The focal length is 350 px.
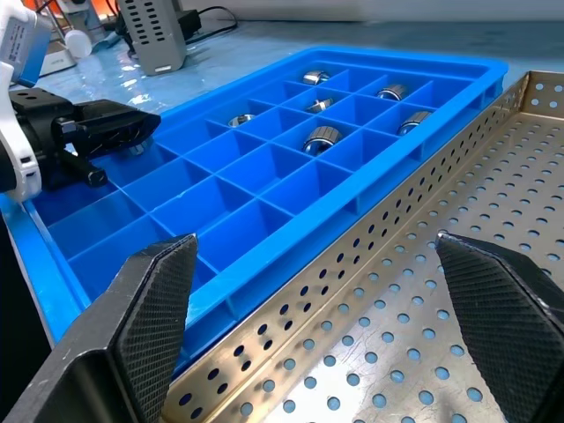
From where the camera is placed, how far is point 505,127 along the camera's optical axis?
12.67 inches

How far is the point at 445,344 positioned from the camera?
6.86 inches

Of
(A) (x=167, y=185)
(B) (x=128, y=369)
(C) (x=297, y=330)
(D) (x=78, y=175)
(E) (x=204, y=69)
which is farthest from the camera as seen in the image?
(E) (x=204, y=69)

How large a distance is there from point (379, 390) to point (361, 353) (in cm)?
1.9

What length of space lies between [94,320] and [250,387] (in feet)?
0.436

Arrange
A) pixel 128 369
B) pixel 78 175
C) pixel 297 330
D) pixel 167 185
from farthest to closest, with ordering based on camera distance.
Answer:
pixel 167 185, pixel 78 175, pixel 297 330, pixel 128 369

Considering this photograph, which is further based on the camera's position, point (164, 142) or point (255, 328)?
point (164, 142)

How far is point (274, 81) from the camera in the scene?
391 mm

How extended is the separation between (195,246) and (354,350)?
0.397ft

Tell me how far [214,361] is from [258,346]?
0.026 metres

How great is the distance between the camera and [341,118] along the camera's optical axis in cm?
32.9

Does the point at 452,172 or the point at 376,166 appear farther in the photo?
the point at 452,172

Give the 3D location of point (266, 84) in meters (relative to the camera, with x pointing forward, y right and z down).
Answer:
(0.386, -0.008, -0.145)

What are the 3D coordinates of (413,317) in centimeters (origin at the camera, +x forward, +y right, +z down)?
(18.8, 7.7, 5.7)

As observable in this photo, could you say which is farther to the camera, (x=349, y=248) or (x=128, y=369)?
(x=349, y=248)

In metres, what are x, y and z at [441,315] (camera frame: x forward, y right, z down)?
(0.188, 0.093, 0.056)

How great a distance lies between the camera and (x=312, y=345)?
0.185m

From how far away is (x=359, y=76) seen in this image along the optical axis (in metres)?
0.386

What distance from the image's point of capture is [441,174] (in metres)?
0.257

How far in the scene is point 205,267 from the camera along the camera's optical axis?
0.606 feet

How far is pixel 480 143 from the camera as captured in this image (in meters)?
0.297

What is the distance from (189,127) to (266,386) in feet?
0.820

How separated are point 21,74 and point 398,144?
0.785 feet
